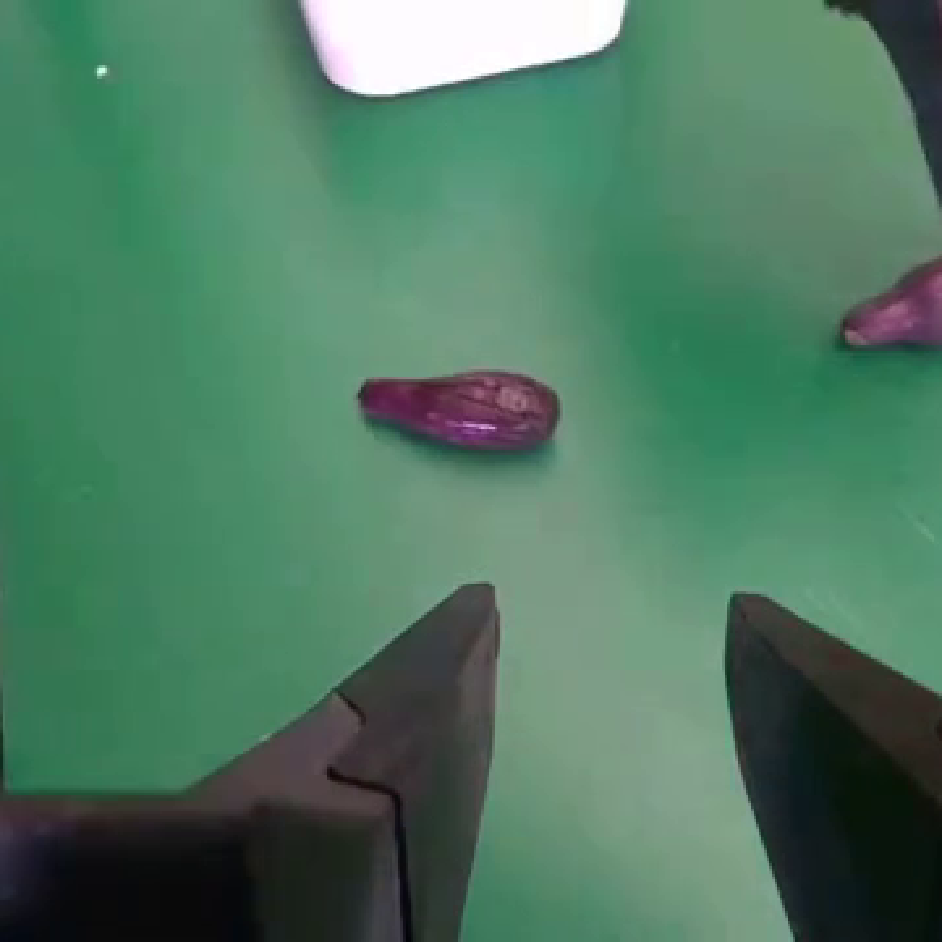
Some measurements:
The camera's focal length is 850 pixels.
[request] how far do the fingers have to go forward to get to the small eggplant located at (461, 406)
Reply in plain English.
[reply] 145 millimeters forward.
[request] quick check: the small eggplant located at (461, 406) left or right of the tool tip
Reply in plain English.
[reply] Hmm, left.
